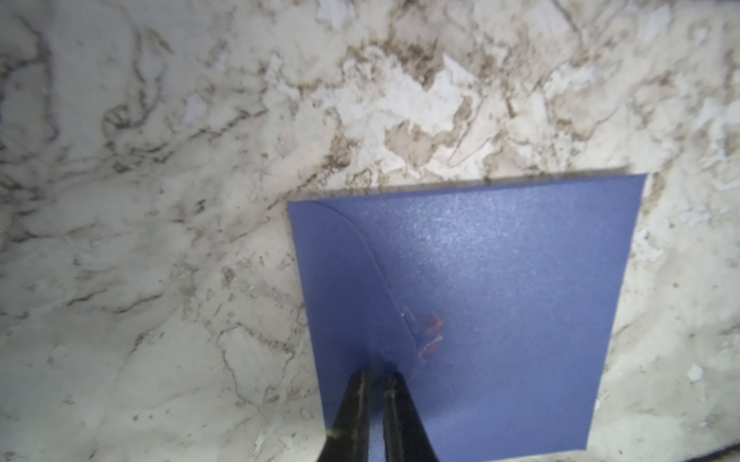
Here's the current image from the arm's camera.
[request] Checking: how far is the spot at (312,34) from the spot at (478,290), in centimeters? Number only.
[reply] 8.8
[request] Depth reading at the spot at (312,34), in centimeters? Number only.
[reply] 6.9
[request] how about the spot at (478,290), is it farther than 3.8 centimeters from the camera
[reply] yes
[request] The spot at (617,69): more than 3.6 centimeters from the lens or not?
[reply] yes
